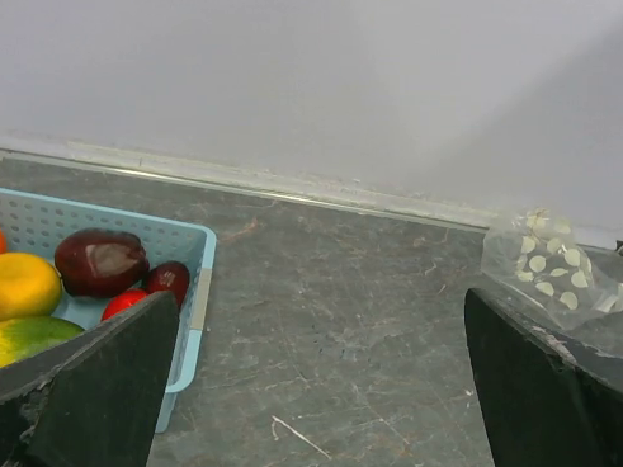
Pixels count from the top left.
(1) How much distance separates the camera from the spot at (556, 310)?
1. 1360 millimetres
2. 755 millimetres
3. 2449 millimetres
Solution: 2
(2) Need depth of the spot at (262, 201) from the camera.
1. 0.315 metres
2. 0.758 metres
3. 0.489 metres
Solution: 2
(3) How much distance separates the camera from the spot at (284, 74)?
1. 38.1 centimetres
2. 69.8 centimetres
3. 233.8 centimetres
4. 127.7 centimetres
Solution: 2
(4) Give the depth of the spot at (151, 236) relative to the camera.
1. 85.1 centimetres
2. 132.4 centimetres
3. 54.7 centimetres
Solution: 3
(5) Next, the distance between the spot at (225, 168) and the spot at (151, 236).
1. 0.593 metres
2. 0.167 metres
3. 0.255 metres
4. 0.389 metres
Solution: 3
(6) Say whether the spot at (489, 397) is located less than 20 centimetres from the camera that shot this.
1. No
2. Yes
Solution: 2
